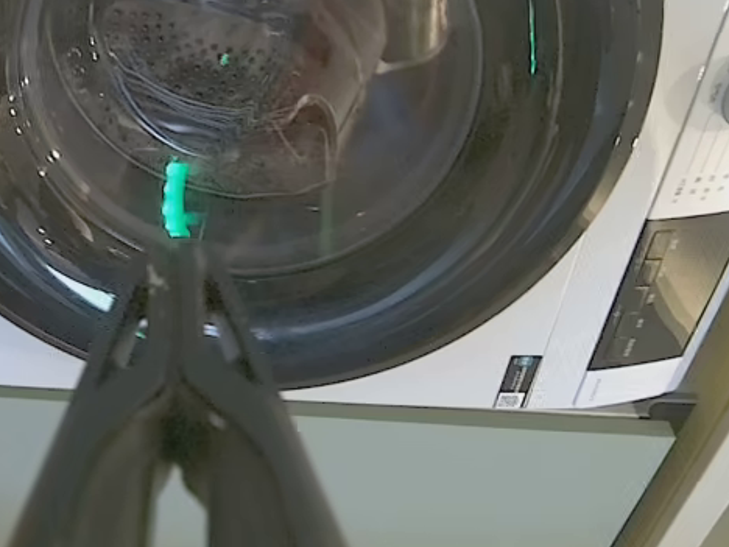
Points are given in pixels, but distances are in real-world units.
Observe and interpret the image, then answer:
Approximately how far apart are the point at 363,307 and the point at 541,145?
164mm

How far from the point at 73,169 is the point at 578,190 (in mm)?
318

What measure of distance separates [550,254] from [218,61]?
0.241m

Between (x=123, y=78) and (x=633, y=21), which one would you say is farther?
(x=123, y=78)

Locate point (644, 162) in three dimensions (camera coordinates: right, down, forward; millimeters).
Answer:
(169, -70, 510)

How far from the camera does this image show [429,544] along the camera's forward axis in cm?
84.0

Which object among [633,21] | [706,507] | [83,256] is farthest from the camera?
[706,507]

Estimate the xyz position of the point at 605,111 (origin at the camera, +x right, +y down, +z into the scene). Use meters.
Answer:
(0.129, -0.090, 0.445)

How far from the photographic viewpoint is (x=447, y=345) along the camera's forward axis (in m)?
0.617

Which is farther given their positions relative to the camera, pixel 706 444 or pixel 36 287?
pixel 706 444

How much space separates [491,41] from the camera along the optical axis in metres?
0.442

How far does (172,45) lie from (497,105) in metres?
0.201

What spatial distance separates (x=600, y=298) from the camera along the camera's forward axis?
0.592 meters

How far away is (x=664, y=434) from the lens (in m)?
0.723

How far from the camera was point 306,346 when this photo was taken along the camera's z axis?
567 millimetres

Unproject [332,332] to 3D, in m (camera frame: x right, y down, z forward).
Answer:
(-0.024, 0.041, 0.560)

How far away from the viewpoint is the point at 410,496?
0.781m

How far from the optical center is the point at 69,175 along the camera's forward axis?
48.6 centimetres

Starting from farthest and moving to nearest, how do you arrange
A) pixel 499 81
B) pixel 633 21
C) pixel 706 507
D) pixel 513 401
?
pixel 706 507 > pixel 513 401 > pixel 499 81 > pixel 633 21

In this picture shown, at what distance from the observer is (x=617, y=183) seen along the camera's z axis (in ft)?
1.699

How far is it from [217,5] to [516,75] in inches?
7.06

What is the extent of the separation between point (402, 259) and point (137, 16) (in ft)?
0.779

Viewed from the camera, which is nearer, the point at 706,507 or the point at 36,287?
the point at 36,287
